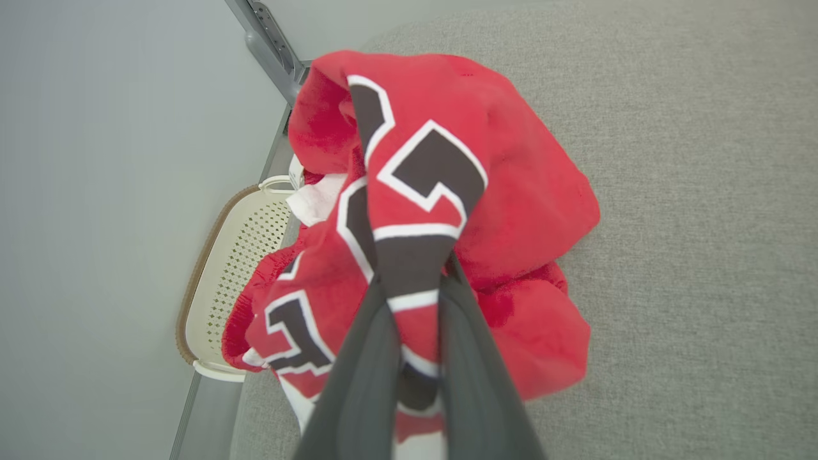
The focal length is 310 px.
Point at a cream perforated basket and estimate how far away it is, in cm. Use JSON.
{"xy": [245, 237], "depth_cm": 56.5}
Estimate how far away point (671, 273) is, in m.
0.172
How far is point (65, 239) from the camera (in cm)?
33.0
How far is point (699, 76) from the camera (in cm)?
22.2
